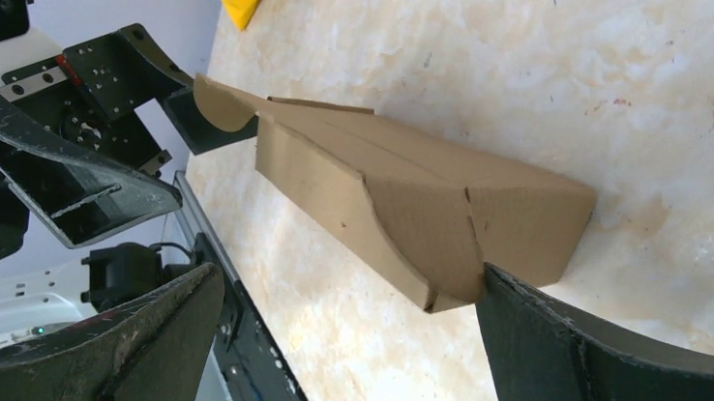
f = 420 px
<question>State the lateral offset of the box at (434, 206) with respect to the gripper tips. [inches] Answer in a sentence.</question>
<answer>In the left-right direction, the box is displaced from the claw by 1.2 inches right.</answer>
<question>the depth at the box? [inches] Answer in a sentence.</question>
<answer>The camera sees the box at a depth of 5.6 inches.</answer>
